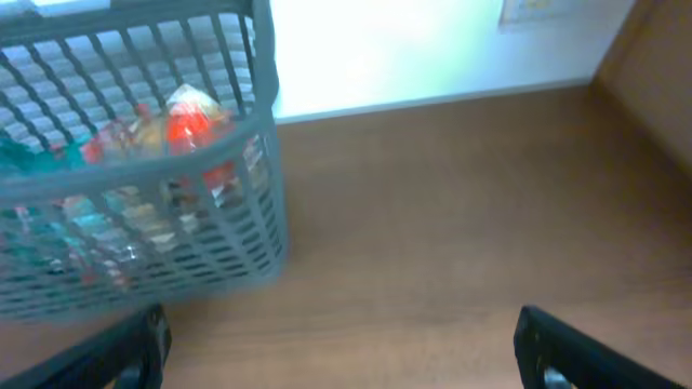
Query: Which one is more distant from the lens: the surface at (608, 237) or the white wall at (421, 49)? Format: JSON
Result: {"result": "white wall at (421, 49)"}
Query: Please compare the surface at (17, 190) and the surface at (389, 89) and say which is nearer to the camera. Format: JSON
Result: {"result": "surface at (17, 190)"}
Query: If I'm looking through this camera, how far away is the surface at (101, 122)? (Unit: cm) Format: JSON
Result: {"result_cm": 49.1}
Query: Has the surface at (412, 331) got more than 20 centimetres of space between it and the camera? Format: JSON
Result: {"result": true}
Query: i need the depth for the surface at (167, 204)
(Unit: cm) Format: JSON
Result: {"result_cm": 27.2}
Query: Taking depth into account, what's the distance between the surface at (101, 122) and the white wall at (421, 49)? (Unit: cm) Format: JSON
Result: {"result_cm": 50.8}
Query: How far off is the surface at (404, 317) from whoever took this picture? (Unit: cm) Format: JSON
Result: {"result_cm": 41.7}
Query: Kindly provide the distance between the surface at (167, 204) and the surface at (412, 331). (Unit: cm) Format: JSON
Result: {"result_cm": 29.6}
